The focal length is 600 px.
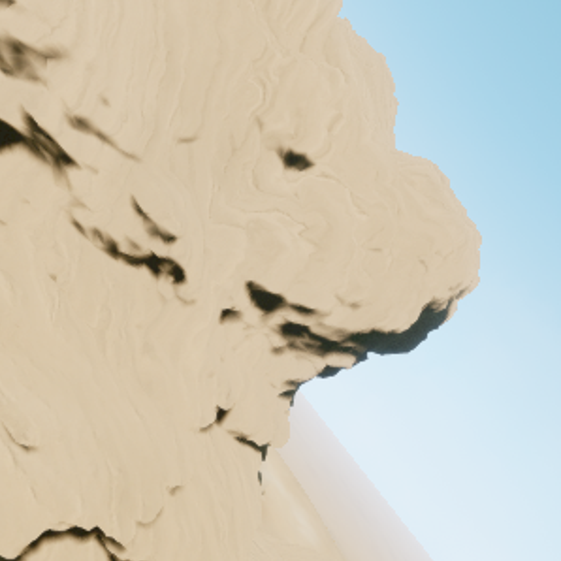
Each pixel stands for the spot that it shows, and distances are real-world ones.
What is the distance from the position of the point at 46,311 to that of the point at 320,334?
17.4 metres

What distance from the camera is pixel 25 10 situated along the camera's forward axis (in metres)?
31.1

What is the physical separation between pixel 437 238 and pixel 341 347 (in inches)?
369

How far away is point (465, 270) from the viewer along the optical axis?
145 ft

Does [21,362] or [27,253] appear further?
[27,253]

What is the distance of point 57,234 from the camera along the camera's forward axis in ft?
111

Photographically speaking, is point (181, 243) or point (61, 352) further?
point (181, 243)

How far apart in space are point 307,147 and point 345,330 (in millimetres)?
12168

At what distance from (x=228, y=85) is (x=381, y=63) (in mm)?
28751

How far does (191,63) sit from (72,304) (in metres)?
16.2

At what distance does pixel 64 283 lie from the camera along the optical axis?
33238mm

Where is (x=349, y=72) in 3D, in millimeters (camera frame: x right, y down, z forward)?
(4422, -13954, 46918)

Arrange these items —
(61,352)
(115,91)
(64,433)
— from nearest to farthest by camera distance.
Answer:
(64,433) < (61,352) < (115,91)

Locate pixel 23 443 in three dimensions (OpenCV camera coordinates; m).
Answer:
(-12.18, 7.65, 26.44)

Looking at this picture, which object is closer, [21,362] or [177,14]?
[21,362]

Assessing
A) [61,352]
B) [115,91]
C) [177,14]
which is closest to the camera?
[61,352]

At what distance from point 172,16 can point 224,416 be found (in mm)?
24046

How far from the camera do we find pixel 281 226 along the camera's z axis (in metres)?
38.3

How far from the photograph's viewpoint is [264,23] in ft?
145

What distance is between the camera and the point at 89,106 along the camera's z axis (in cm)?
3333

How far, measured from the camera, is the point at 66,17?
31.5 m

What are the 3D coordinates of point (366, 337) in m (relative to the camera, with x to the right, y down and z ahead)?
(5.56, 4.07, 41.23)

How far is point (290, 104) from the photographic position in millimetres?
42277
